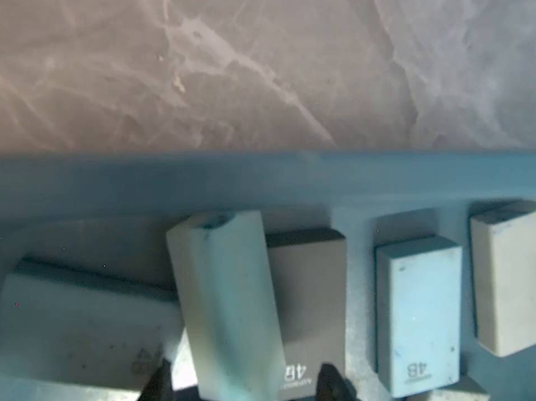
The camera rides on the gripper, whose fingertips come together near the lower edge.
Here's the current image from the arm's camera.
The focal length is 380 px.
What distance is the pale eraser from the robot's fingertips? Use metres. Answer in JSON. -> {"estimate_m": 0.023}
